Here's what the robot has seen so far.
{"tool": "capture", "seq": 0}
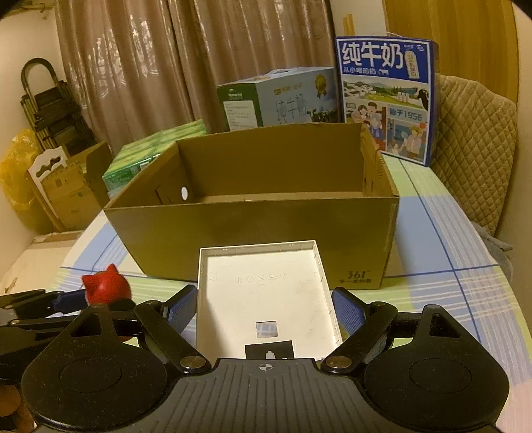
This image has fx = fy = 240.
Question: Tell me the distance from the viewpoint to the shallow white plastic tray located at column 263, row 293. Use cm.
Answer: Roughly 14 cm.

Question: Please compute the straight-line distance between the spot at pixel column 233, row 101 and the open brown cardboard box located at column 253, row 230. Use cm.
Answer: Roughly 33 cm.

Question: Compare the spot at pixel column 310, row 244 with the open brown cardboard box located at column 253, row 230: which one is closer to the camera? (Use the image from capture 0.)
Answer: The spot at pixel column 310, row 244.

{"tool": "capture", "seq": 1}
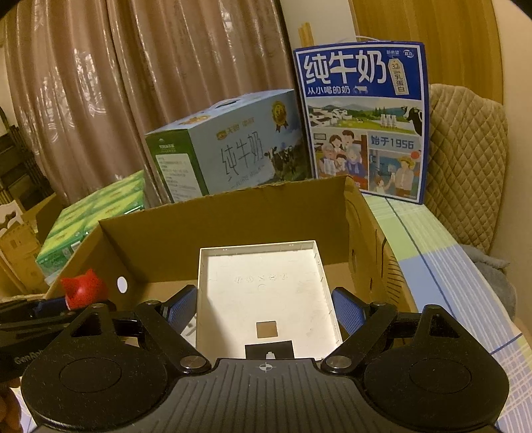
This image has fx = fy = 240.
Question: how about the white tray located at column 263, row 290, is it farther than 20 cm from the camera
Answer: No.

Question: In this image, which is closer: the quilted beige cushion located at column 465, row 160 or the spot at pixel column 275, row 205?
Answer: The spot at pixel column 275, row 205.

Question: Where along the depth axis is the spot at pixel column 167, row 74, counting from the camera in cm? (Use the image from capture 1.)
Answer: Roughly 103 cm.

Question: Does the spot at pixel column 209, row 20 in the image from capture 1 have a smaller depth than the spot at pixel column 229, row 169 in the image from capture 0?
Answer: No.

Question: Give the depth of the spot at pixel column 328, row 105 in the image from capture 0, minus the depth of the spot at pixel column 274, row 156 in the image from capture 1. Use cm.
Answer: 11 cm.

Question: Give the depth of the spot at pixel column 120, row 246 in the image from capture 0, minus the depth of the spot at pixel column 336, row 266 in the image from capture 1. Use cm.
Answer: 10 cm.

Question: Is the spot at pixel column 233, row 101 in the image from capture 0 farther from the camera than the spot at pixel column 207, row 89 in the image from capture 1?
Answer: No.

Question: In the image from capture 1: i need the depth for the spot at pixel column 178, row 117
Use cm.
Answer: Roughly 117 cm.

